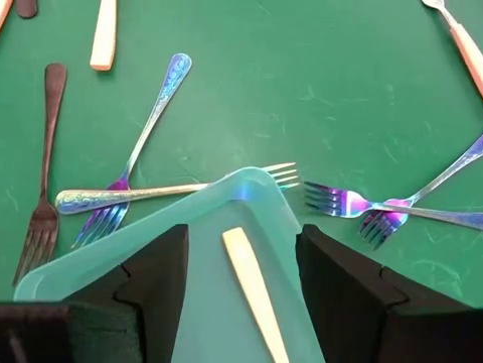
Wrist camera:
How much lateral travel brings the tool tip in line with the cream handle at 250,277? Round it. Use a full sentence. Answer: With respect to the gripper tips, the lateral displacement of the cream handle at 250,277 is 0.02 m right.
Does reaching the dark grey fork at 47,162 mean moving the hand left or right? Use a full sentence. Answer: To reach the dark grey fork at 47,162, the hand has to go left.
Euclidean distance, fingertips → the teal tray at 209,264? Round it. Use a full sentence. Answer: The distance from the fingertips to the teal tray at 209,264 is 0.17 m.
depth of the cream handle at 250,277
Round it. Use a full sentence. Answer: The range from the camera to the cream handle at 250,277 is 0.26 m.
How deep is the dark grey fork at 47,162 relative to the fingertips, in the gripper's pointing direction? Round it. Use a full sentence. Answer: Only counting the approach direction, the dark grey fork at 47,162 is forward of the fingertip plane by 0.18 m.
